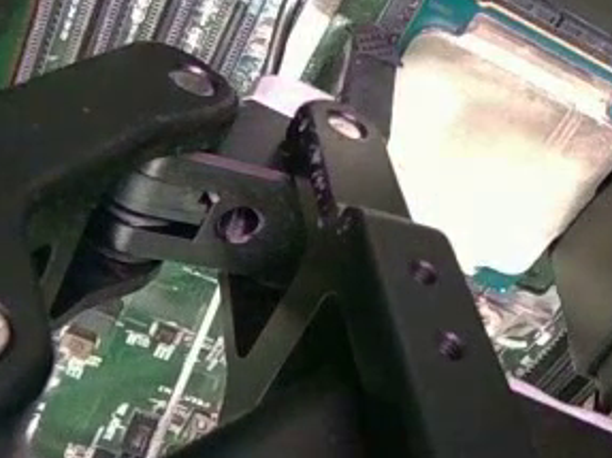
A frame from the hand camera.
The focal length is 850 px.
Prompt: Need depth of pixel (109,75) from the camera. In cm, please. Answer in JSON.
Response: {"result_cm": 10.0}

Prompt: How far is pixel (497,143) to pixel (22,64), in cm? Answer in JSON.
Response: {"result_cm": 8.3}

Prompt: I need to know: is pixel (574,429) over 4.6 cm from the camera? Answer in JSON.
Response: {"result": true}

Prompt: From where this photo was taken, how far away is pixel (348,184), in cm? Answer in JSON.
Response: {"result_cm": 10.0}

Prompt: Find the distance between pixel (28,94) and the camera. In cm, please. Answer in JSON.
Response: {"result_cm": 9.1}

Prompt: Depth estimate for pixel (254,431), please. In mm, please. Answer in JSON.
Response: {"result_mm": 71}

